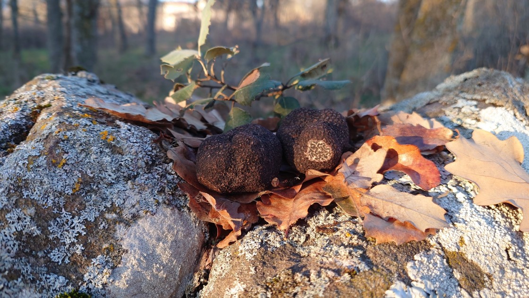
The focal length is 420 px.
distance from the brown fallen leaf at (129, 111) to point (295, 187) is roughly 122 mm
The black truffle at (239, 160) appears at a camera distance of 241 mm.
In this image, the depth of point (491, 105) is roughly 321 mm.
The actual distance between the black truffle at (239, 160) and the sunlit leaf at (321, 84) is close to 98 mm.
